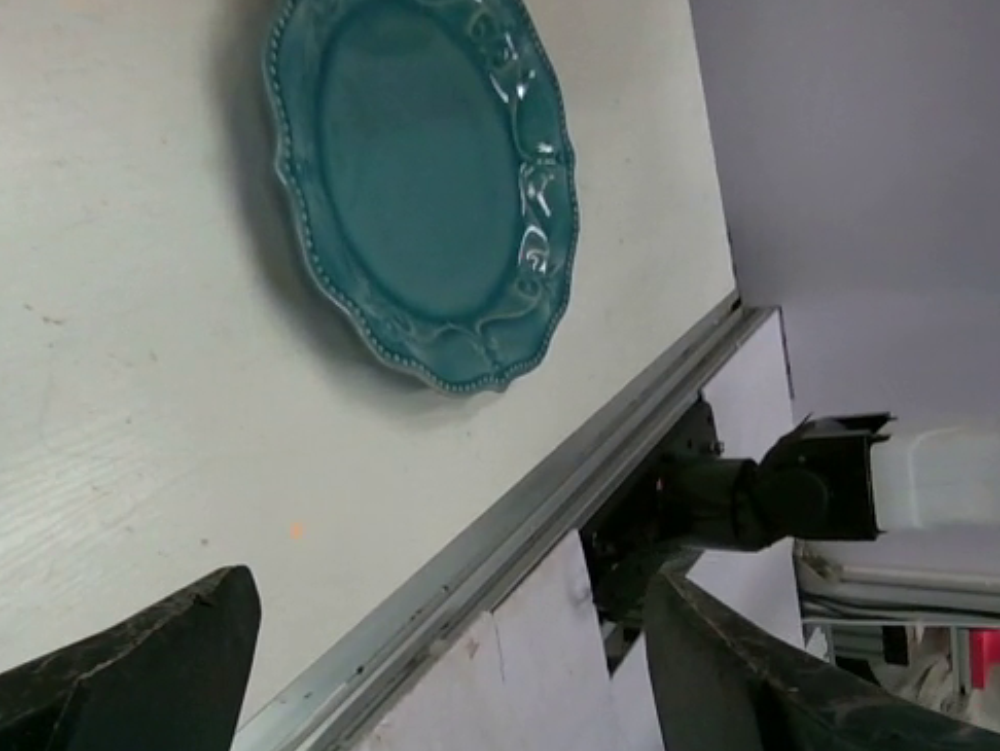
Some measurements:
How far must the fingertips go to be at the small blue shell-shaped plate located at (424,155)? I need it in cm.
26.8
